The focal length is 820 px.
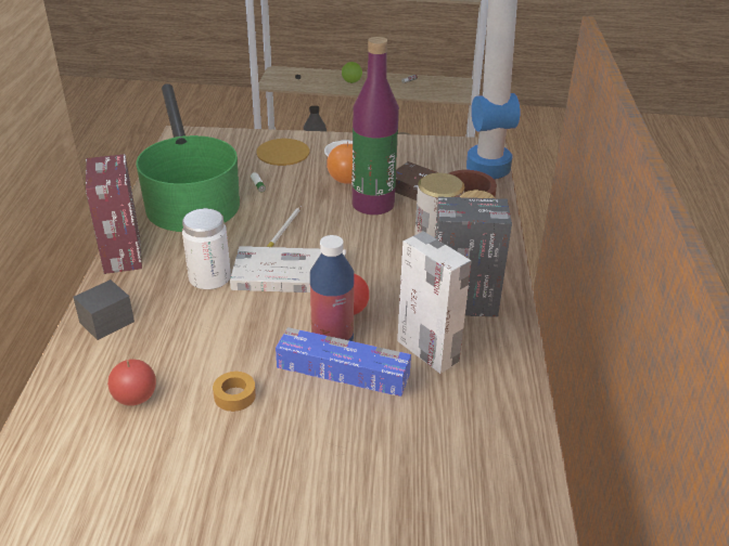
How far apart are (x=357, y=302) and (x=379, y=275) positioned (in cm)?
12.5

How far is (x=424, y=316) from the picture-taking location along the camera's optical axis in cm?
109.4

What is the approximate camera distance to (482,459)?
1001 millimetres

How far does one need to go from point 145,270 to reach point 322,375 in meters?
0.38

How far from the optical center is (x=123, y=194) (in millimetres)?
1211

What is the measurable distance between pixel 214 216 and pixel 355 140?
29.2 centimetres

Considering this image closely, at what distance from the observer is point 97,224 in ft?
4.03

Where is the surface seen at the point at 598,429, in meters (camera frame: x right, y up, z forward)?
(0.362, -0.243, 1.278)

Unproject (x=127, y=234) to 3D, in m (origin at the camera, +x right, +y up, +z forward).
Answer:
(-0.364, 0.059, 1.252)

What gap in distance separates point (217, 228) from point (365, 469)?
0.43 m

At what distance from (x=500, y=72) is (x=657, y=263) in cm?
54.6

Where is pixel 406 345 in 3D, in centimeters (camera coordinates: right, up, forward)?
(5.9, -10.2, 115.6)

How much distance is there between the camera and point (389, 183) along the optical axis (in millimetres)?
1409

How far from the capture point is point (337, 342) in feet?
3.63

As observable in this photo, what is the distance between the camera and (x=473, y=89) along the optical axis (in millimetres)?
2282

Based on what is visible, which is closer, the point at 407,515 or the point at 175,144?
the point at 407,515

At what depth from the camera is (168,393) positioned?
107.9 cm

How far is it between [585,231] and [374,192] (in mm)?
370

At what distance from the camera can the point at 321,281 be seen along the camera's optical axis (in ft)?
3.54
